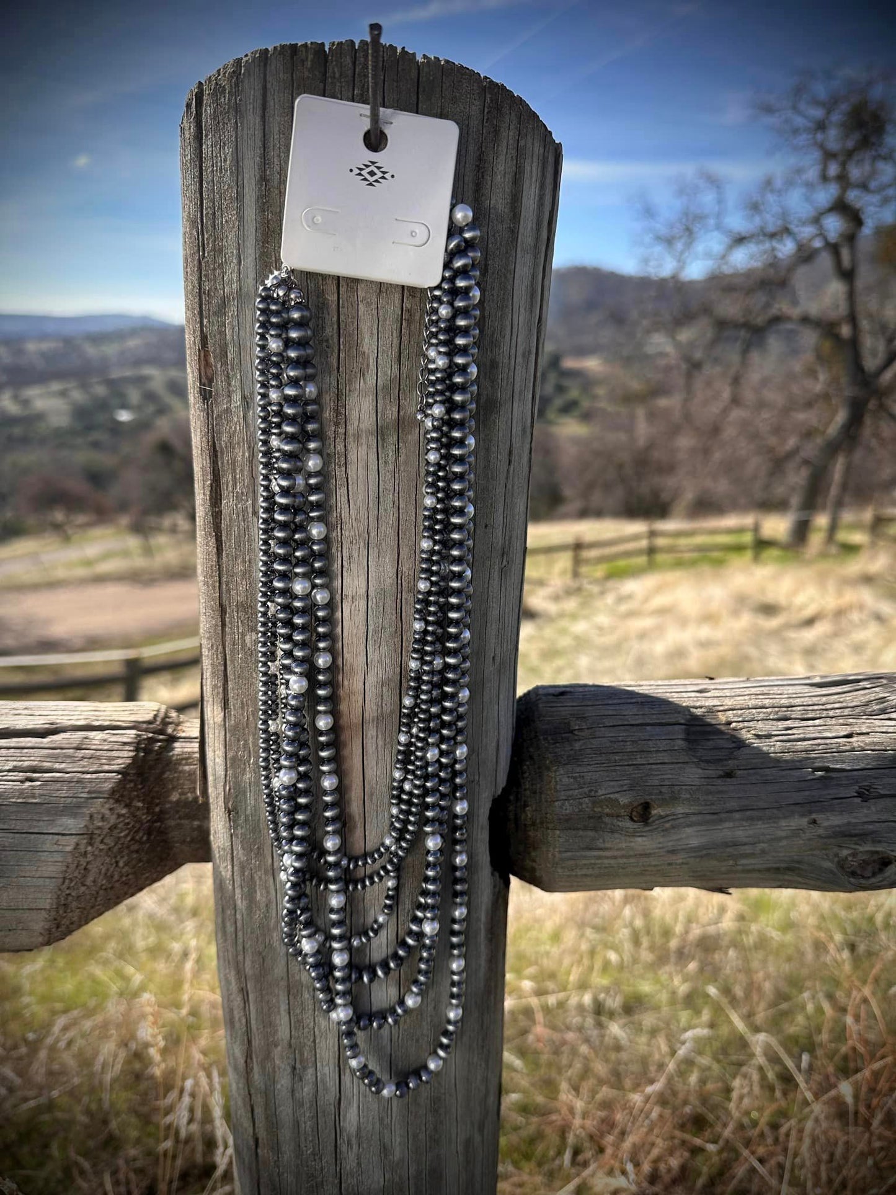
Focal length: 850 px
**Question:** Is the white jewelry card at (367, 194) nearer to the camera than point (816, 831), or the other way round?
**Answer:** white jewelry card at (367, 194)

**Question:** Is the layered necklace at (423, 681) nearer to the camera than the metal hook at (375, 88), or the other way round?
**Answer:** metal hook

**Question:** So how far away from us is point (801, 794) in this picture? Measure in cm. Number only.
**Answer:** 43.0

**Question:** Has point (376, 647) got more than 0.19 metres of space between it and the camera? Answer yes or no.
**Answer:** yes

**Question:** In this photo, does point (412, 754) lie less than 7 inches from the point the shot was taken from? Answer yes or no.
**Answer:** no

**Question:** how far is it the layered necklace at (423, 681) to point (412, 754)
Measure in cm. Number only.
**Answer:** 3.2

